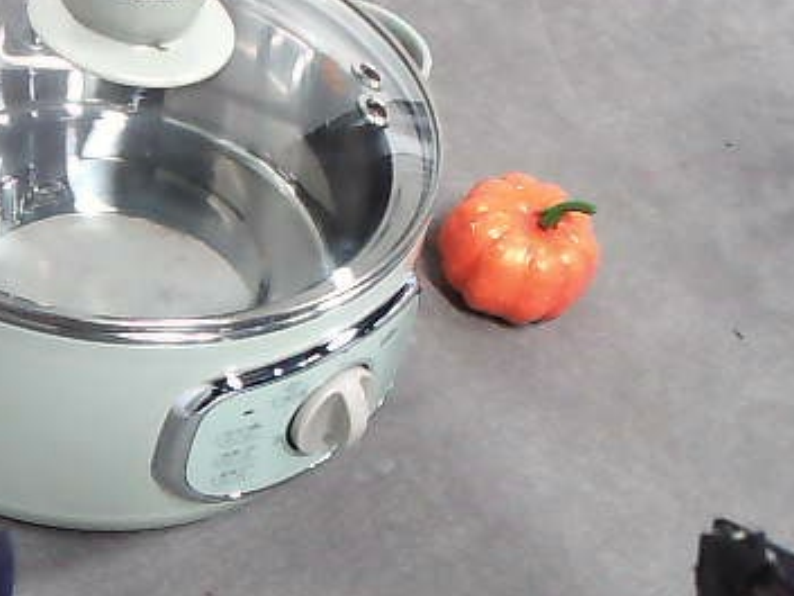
From the wrist camera view, how far is the lid from the fingertips? In centimetres, please. Answer: around 39.6 cm
Q: how far are the fingertips from the knob at (331, 419)? In centimetres, please. Answer: around 24.2 cm
